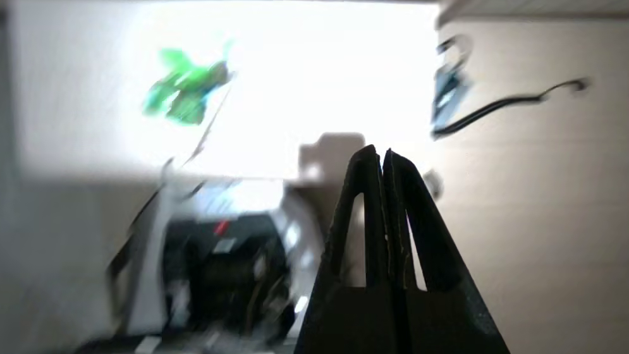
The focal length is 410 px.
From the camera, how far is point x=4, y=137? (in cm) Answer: 112.9 cm
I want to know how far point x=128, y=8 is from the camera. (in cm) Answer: 51.8 cm
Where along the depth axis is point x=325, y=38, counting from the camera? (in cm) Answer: 50.8 cm
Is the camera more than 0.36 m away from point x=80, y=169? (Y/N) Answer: Y
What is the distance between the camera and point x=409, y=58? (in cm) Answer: 50.1 cm
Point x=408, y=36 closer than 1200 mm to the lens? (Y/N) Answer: Y
